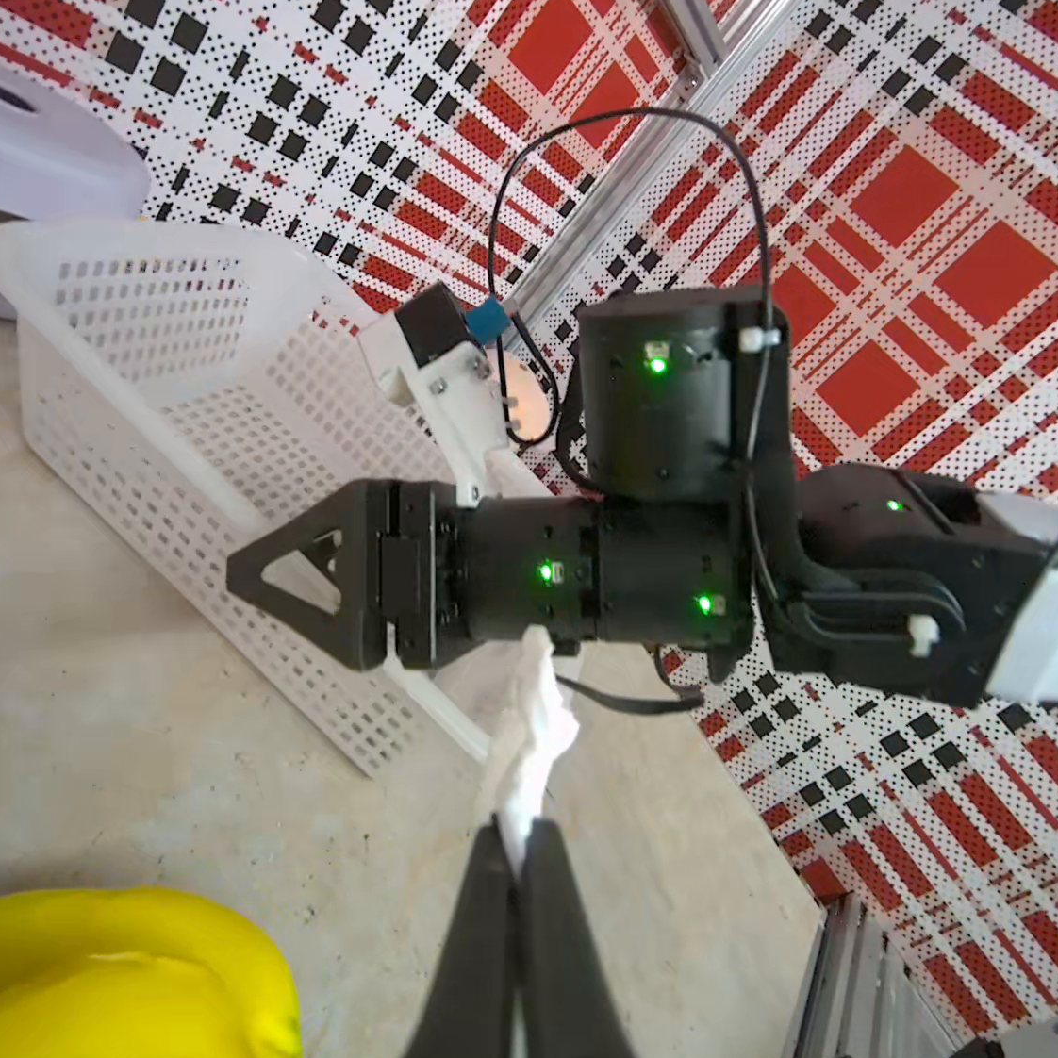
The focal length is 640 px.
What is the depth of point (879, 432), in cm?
65.3
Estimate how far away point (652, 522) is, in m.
0.24
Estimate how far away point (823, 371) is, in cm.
68.2
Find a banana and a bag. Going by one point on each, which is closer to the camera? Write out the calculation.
Banana: at (39, 978), depth: about 17.7 cm
Bag: at (529, 721), depth: about 9.6 cm
Comparison: 9.6 < 17.7
Closer: bag
